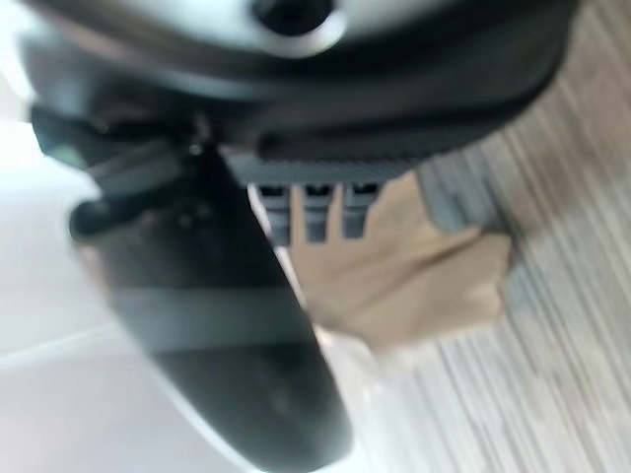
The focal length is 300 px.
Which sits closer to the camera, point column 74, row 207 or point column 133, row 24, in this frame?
Point column 133, row 24.
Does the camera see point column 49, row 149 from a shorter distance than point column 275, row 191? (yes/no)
Yes.
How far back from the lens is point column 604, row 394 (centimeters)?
Around 50.0 centimetres.
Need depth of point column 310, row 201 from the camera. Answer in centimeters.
Around 10.7 centimetres.
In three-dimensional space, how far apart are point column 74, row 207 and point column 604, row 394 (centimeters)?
Around 75.6 centimetres.
